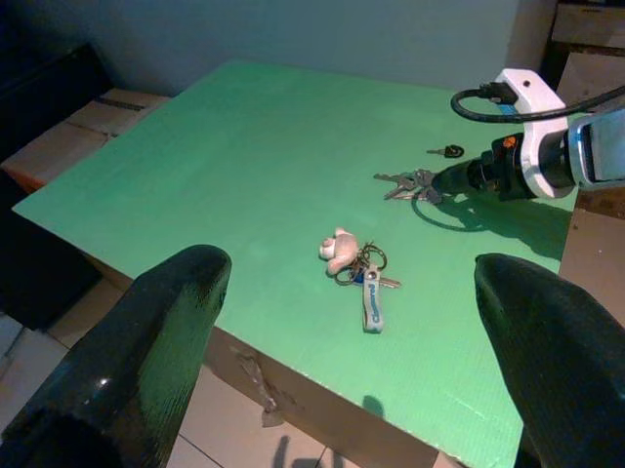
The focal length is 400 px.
**Question:** camera to point column 424, row 110 distance pls
Give it in cm. Just the number.
**Answer:** 54.8

**Question:** i need the depth for point column 161, row 210
Give it in cm. Just the number.
**Answer:** 47.0

**Question:** For this image, determine the depth of point column 402, row 112. Give it in cm. Just the number.
**Answer:** 55.1

**Question:** Between point column 186, row 376 and point column 501, row 69, which is at greater depth?
**Answer:** point column 501, row 69

**Question:** How far does the camera sit from point column 290, row 171, in cm? Just the number.
**Answer:** 49.2

**Question:** How far does the camera sit from point column 532, row 176, in cm? Just the number.
**Answer:** 31.5

